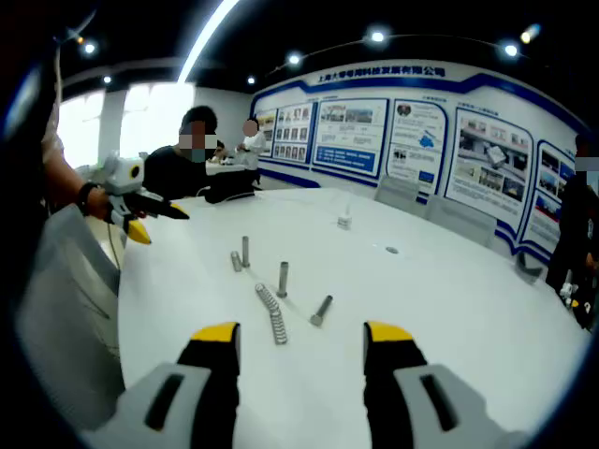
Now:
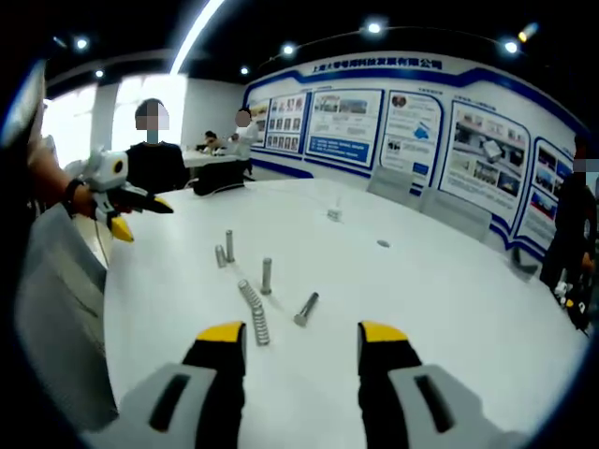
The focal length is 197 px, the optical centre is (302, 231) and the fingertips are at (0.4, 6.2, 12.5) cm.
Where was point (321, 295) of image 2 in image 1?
[335, 298]
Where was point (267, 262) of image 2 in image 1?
[284, 266]
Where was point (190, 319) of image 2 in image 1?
[202, 319]
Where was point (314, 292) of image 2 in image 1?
[328, 295]
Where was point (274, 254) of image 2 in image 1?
[289, 258]
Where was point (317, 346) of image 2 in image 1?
[331, 345]
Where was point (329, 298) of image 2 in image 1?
[343, 300]
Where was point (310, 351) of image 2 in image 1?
[324, 349]
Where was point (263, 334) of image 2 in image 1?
[281, 334]
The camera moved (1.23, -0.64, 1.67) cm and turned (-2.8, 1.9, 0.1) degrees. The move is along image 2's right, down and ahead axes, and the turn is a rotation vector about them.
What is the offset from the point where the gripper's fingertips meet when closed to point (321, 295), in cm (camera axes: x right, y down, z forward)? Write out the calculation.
Match in image 1: (335, 298)
Lens distortion: small
Corrected for the turn = (335, 298) rotated by (2.8, -1.9, -0.1) degrees = (328, 287)
Shift in y = 287 − 295 = -8 px, too small to triangulate
Depth ≈ 28.7 cm
Right of the camera ≈ 2.9 cm
Down from the camera ≈ 9.8 cm
From the fingertips = (right, down, depth) − fingertips = (2.9, 9.8, 28.7) − (0.4, 6.2, 12.5) = (2.5, 3.6, 16.2) cm
If I closed now, would that point be between the fingertips? no
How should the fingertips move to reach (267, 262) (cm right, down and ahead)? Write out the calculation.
Match in image 1: (284, 266)
Lens distortion: small
Corrected for the turn = (284, 266) rotated by (2.8, -1.9, -0.1) degrees = (278, 256)
Shift in x = 278 − 267 = 11 px
Pixels from centre = 278 − 302 = -24 px
Depth = (focal length × move right − pixels from centre × move ahead) ÷ shift = (197 × 1.23 − (-24) × 1.67) ÷ 11 = (242.31 − (-40.08)) ÷ 11 = 282.39 ÷ 11 = 25.7 cm
Right of the camera ≈ -4.7 cm
Down from the camera ≈ 4.1 cm
From the fingertips = (right, down, depth) − fingertips = (-4.7, 4.1, 25.7) − (0.4, 6.2, 12.5) = (-5.1, -2.1, 13.2) cm
If I closed now, would that point be between the fingertips? no
